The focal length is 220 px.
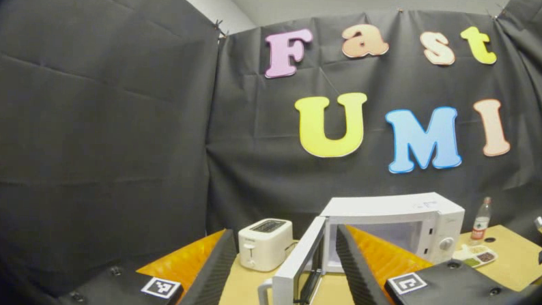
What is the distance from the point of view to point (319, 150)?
977mm

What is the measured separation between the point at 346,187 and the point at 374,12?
3.881 ft

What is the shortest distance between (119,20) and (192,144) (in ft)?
2.762

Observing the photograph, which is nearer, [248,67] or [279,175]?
[279,175]

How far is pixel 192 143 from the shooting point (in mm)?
1101

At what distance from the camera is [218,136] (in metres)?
1.168

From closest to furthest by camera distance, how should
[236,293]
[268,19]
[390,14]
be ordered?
[236,293] < [390,14] < [268,19]

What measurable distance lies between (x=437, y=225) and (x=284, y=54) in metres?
1.219

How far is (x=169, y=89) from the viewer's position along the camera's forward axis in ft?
3.216

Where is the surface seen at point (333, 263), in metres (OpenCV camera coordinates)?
(0.185, 0.394, 0.578)

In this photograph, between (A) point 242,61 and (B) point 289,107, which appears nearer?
(B) point 289,107

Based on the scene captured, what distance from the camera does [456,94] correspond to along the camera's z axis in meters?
0.755

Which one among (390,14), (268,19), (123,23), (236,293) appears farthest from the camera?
(268,19)

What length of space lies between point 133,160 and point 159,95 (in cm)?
37.5

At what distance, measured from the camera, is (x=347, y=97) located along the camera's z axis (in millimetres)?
967

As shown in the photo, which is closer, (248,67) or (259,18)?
(248,67)

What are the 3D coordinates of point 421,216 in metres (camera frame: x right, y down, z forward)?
(0.418, 0.220, 0.487)

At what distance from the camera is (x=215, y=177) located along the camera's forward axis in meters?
1.159

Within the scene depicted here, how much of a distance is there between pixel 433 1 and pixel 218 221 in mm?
3233

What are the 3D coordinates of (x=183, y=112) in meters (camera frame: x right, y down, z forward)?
(-0.458, -0.226, 1.060)

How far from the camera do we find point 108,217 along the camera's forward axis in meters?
0.656

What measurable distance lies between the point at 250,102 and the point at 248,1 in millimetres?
2217

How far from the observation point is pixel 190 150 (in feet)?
3.558
